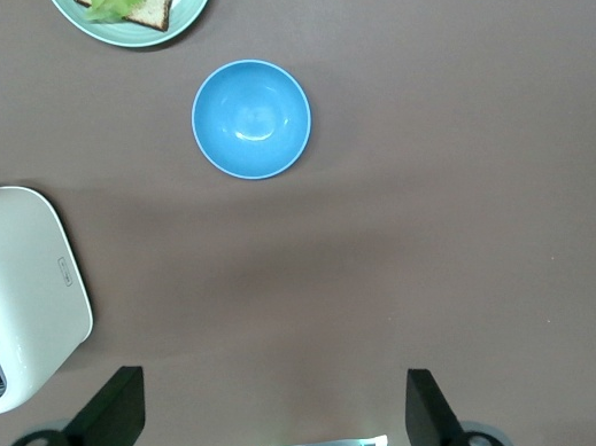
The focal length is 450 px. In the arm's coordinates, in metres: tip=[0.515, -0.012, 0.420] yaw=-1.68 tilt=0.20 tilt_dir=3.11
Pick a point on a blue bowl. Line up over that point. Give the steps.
Blue bowl: at (252, 119)
Where the gripper would land: (291, 163)
Error right in the picture: about -0.048 m
Error up in the picture: about 0.057 m
Picture right, in the arm's axes = (cos(yaw), sin(yaw)) = (cos(-1.68), sin(-1.68)) = (-0.109, -0.994)
Picture up, in the arm's axes = (-sin(yaw), cos(yaw)) = (0.994, -0.109)
Move = error right * picture right + error up * picture up = -0.048 * (-0.109, -0.994) + 0.057 * (0.994, -0.109) = (0.062, 0.041) m
Target = tip + move = (0.515, -0.012) + (0.062, 0.041) = (0.577, 0.029) m
Distance to move = sqrt(0.062^2 + 0.041^2) = 0.074 m
Lined up already (within 0.02 m)? 0.074 >= 0.02, so no
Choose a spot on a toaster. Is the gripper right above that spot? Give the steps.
Toaster: at (12, 307)
Where the gripper would land: (291, 163)
Error right in the picture: about -0.294 m
Error up in the picture: about -0.117 m
Picture right, in the arm's axes = (cos(yaw), sin(yaw)) = (cos(-1.68), sin(-1.68)) = (-0.109, -0.994)
Picture up, in the arm's axes = (-sin(yaw), cos(yaw)) = (0.994, -0.109)
Move = error right * picture right + error up * picture up = -0.294 * (-0.109, -0.994) + (-0.117) * (0.994, -0.109) = (-0.084, 0.305) m
Target = tip + move = (0.515, -0.012) + (-0.084, 0.305) = (0.431, 0.293) m
Distance to move = sqrt((-0.084)^2 + 0.305^2) = 0.316 m
Lined up (within 0.02 m)? 0.316 >= 0.02, so no
